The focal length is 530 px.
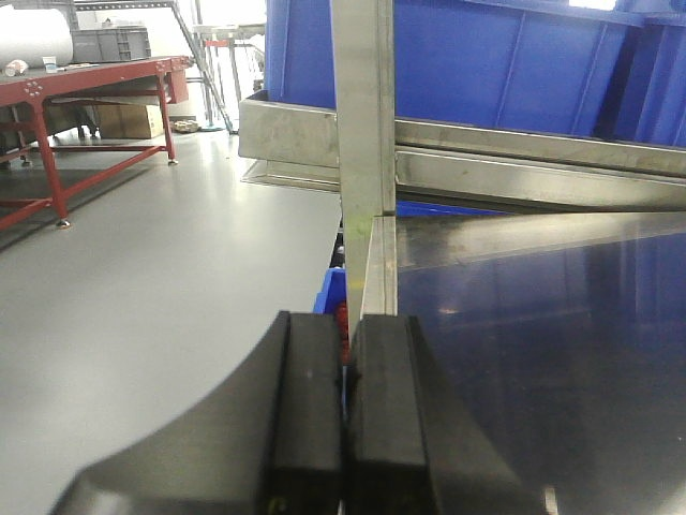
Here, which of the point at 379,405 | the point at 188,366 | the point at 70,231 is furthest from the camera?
the point at 70,231

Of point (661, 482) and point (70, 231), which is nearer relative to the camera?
point (661, 482)

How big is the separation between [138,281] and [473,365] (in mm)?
1696

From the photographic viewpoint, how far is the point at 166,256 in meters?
2.057

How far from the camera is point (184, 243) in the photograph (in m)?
2.181

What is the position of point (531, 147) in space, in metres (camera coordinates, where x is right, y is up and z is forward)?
(0.227, 0.098, 0.621)

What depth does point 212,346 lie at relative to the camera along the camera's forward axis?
58.97 inches

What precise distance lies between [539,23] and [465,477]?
0.687m

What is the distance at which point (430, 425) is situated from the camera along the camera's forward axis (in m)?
0.080

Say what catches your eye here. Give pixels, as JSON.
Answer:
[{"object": "red table", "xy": [64, 87]}]

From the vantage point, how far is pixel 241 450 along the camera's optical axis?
6.9 centimetres

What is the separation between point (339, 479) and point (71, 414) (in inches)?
54.02

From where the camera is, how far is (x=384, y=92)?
0.568 meters

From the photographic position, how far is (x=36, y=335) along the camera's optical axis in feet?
5.126

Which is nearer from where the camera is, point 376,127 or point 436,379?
point 436,379

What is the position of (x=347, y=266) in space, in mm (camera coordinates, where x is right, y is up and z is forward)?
(16, -42, 645)

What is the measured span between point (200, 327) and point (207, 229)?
0.830 metres

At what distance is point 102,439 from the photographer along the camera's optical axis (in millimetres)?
1223
